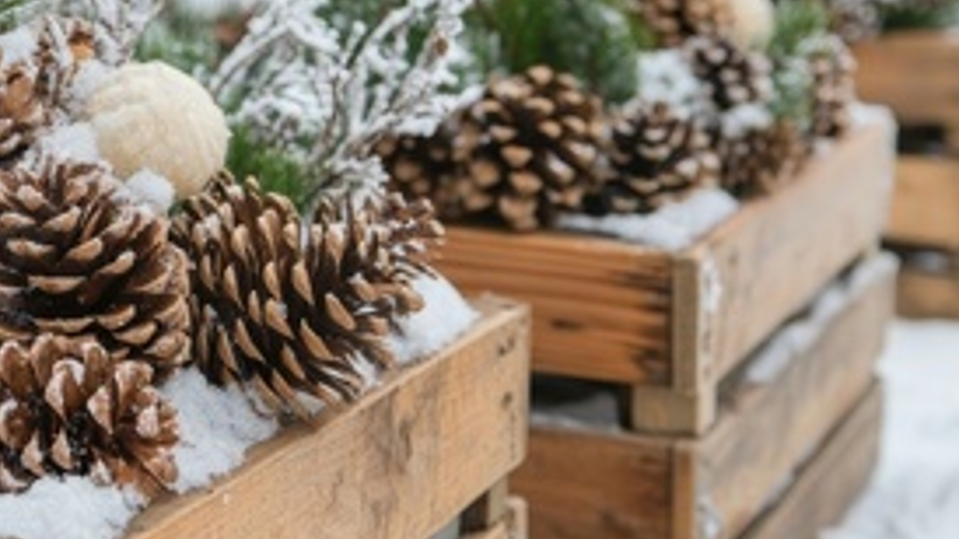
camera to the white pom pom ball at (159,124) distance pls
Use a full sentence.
Measured from the camera, the white pom pom ball at (159,124) is 91.8 cm away.
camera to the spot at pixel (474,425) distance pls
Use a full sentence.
Measured from the camera, the spot at pixel (474,425) is 103.3 cm away.
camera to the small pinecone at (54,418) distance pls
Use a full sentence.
Measured from the camera, the small pinecone at (54,418) is 82.0 cm away.
